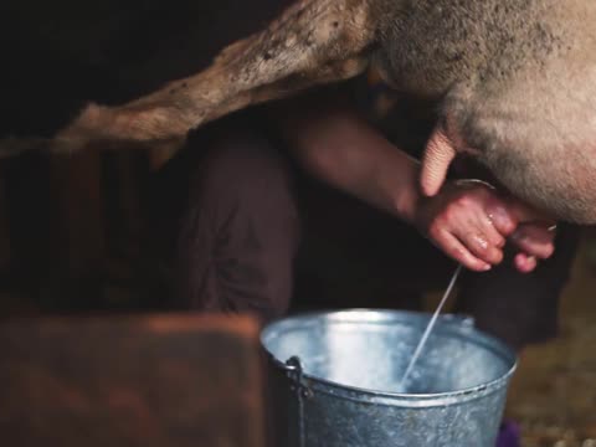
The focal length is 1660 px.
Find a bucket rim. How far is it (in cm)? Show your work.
Pixel: (389, 395)
Edges: (262, 345), (515, 370)
Apparent size = √((515 − 262)² + (370 − 345)²) = 254 px
Actual size ≈ 29.0 cm
Depth = focal length × actual size / apparent size = 1660 × 29.0 / 254 = 189.5 cm
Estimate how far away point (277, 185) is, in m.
2.163
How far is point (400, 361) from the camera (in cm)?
214.0
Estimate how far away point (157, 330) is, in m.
1.166
